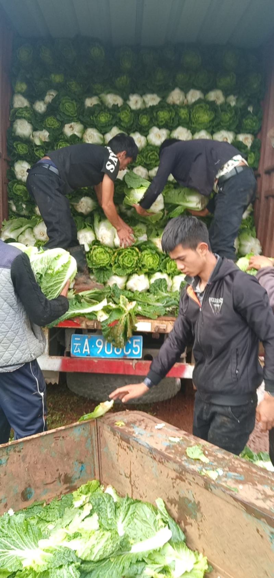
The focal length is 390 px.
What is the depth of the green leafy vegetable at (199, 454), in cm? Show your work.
Endpoints: (186, 452), (208, 459)
Physical span: about 9.9 cm
Span in pixels = sqrt((208 - 186)^2 + (459 - 452)^2) = 23 px
Depth = focal length * physical span / span in pixels = 390 * 9.9 / 23 = 167.9 cm
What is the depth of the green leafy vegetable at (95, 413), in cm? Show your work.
Endpoints: (81, 421), (111, 399)
Physical span: about 18.9 cm
Span in pixels = sqrt((111 - 81)^2 + (421 - 399)^2) = 37 px
Depth = focal length * physical span / span in pixels = 390 * 18.9 / 37 = 199.2 cm
